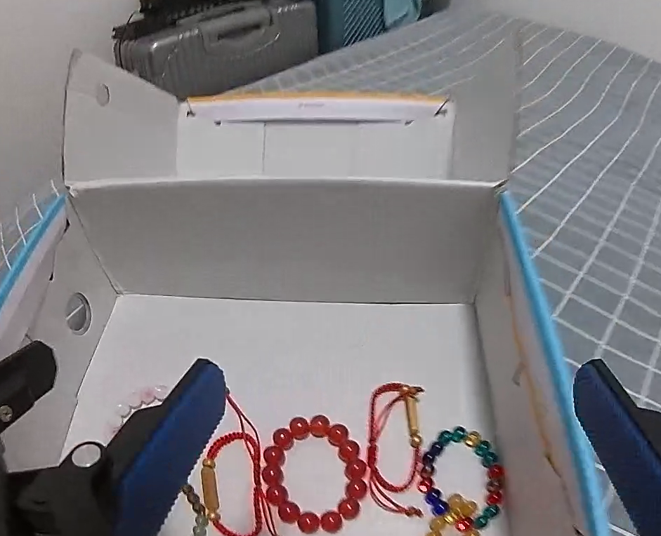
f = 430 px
Measured from the camera, is the surface at (254, 280) farther than the surface at (405, 114)? True or false?
false
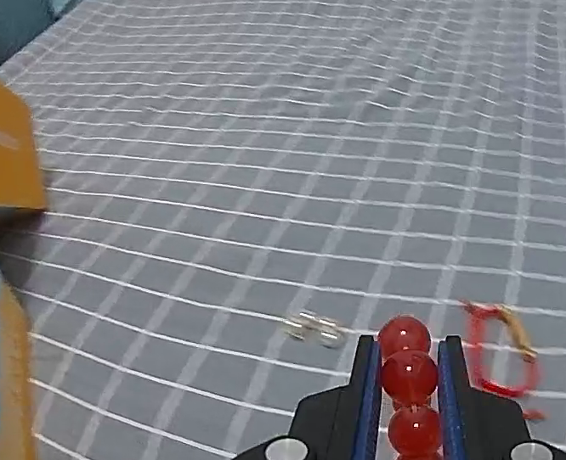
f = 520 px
Measured from the camera, is the surface at (166, 442) farther than the surface at (402, 439)? True or false?
true
